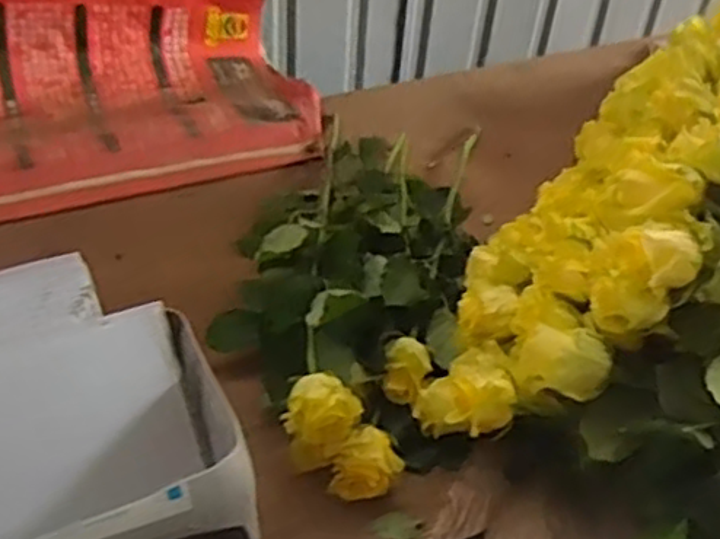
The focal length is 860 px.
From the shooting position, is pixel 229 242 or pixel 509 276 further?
pixel 229 242

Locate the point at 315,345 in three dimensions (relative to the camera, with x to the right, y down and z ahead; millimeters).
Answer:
(-35, 61, 674)

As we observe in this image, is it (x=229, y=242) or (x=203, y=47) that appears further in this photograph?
(x=203, y=47)

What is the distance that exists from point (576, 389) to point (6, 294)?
1.205 ft

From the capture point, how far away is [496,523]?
0.61 meters

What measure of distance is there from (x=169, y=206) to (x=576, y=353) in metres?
0.47

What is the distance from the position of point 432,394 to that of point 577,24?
99.6 centimetres

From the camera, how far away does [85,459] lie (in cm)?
51.1

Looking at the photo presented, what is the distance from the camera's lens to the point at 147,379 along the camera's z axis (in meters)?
0.54

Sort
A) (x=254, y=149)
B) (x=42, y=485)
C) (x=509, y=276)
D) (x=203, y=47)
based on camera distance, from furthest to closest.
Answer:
1. (x=203, y=47)
2. (x=254, y=149)
3. (x=509, y=276)
4. (x=42, y=485)

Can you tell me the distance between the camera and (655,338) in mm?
570

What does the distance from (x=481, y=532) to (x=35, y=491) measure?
30.0 centimetres

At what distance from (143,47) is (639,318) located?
772 mm

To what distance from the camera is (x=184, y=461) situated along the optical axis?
21.51 inches

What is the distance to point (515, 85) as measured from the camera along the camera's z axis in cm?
116.4

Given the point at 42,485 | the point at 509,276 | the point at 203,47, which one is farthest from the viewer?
the point at 203,47

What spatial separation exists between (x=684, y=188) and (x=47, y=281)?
415 millimetres

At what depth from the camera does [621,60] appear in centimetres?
117.8

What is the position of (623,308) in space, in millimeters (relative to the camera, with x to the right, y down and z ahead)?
(168, 26, 550)

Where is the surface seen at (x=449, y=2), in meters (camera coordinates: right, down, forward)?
(0.131, -0.389, 1.293)

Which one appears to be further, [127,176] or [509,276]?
[127,176]

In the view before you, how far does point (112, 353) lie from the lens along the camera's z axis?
0.54m

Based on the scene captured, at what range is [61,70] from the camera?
1.06 metres
